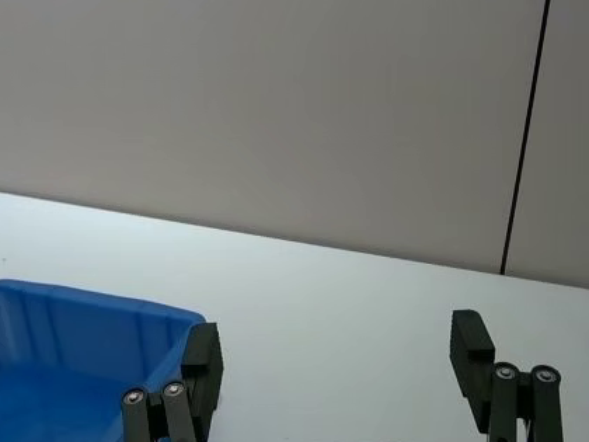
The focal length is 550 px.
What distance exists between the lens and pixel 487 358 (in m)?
0.151

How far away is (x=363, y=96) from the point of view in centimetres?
54.0

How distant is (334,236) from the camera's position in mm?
619

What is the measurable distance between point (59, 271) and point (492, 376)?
0.514 meters

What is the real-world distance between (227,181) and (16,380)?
0.972 ft

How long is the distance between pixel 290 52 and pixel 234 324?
0.883ft

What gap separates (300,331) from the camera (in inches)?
19.11

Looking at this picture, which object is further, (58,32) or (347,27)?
(58,32)

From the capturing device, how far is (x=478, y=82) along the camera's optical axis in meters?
0.498

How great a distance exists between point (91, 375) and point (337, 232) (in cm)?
29.2

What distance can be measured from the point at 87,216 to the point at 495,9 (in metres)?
0.509

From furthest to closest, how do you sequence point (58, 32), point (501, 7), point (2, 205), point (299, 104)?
1. point (2, 205)
2. point (58, 32)
3. point (299, 104)
4. point (501, 7)

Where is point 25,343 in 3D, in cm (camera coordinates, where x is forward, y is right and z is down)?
(43.6, -20.5, 9.3)

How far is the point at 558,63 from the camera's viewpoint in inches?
18.43

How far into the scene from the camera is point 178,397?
14.2 cm

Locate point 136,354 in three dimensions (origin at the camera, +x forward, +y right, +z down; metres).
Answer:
(0.410, -0.114, 0.096)

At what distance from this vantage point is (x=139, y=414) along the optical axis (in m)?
0.138

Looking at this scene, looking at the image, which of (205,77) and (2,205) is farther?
(2,205)

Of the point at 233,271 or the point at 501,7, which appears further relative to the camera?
the point at 233,271

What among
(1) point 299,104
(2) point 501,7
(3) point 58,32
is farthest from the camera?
(3) point 58,32

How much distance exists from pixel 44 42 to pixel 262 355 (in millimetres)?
443

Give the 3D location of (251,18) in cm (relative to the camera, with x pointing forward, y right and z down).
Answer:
(54.6, -4.3, -20.3)

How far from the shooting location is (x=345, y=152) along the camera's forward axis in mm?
571
